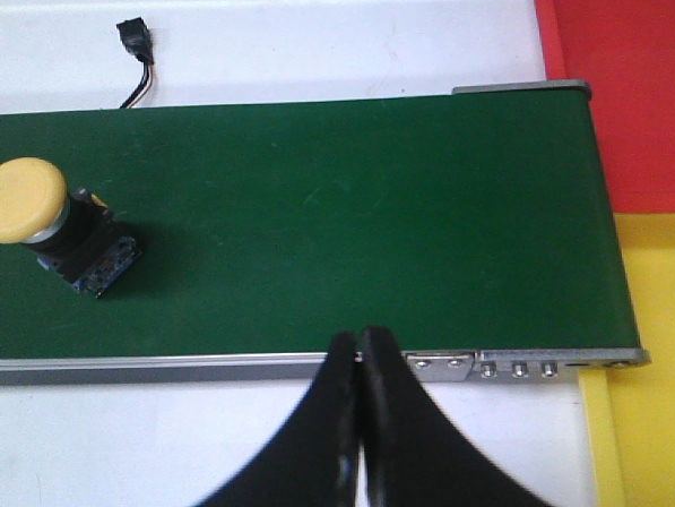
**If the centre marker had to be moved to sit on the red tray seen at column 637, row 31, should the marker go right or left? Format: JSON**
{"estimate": "right"}

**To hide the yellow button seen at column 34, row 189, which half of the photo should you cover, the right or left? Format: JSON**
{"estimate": "left"}

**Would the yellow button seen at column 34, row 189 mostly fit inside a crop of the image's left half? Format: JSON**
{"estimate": "yes"}

